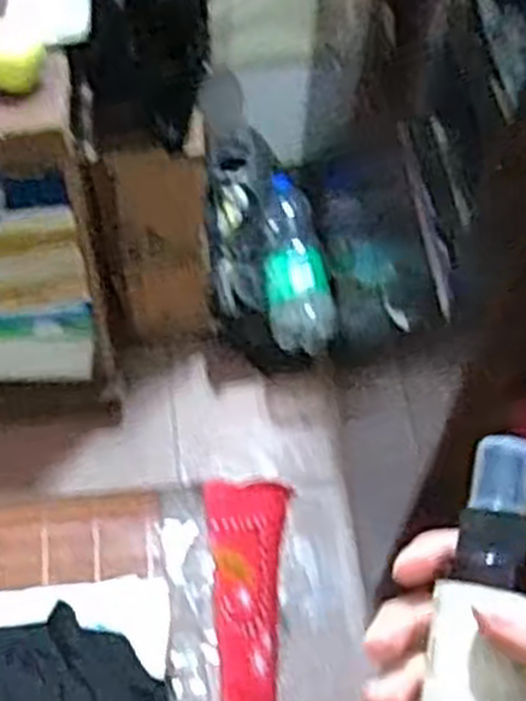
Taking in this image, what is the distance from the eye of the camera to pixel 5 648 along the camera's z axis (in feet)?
3.049

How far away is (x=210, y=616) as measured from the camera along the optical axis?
3.466ft

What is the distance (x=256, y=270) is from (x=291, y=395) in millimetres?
229

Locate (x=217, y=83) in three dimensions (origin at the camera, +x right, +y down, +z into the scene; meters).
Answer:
(-0.078, -0.424, 1.576)

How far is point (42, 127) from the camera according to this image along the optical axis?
1.050m

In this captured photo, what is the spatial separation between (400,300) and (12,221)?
65.5 centimetres

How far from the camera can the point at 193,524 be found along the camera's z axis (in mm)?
1105

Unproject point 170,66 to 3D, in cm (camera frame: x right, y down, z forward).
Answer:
(-12.0, -35.4, 123.0)

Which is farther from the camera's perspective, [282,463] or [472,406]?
[282,463]

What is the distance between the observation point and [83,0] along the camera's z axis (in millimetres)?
1090

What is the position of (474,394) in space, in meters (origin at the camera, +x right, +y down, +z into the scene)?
(0.195, 0.043, 0.930)

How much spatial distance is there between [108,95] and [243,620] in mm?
713

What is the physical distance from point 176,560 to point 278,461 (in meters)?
0.504

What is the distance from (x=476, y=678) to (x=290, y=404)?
1291 mm

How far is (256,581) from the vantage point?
1140 mm

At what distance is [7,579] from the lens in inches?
41.52

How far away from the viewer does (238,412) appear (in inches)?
63.77

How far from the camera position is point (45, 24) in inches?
42.02

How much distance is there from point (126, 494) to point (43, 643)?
0.228 metres
